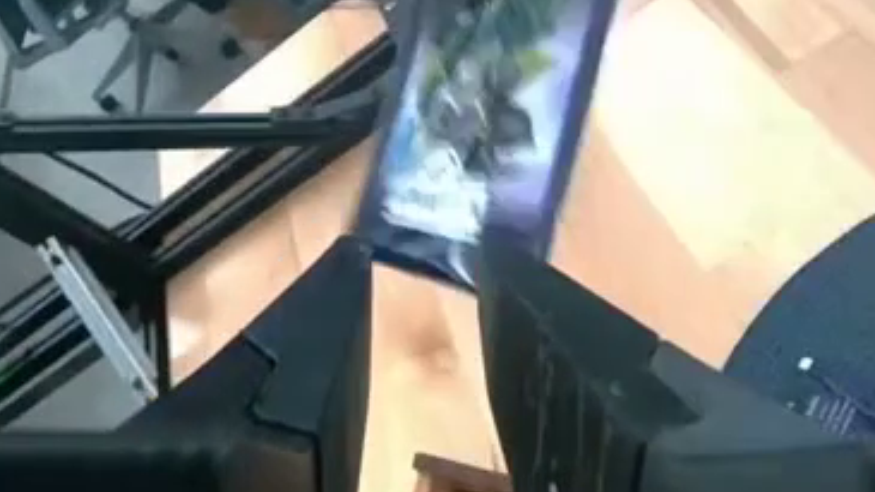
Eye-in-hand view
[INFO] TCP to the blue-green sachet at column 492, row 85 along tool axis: 4.4 centimeters
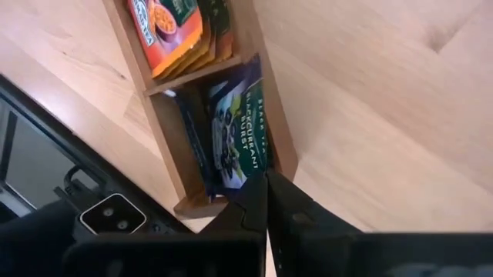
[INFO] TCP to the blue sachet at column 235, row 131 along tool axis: 3.5 centimeters
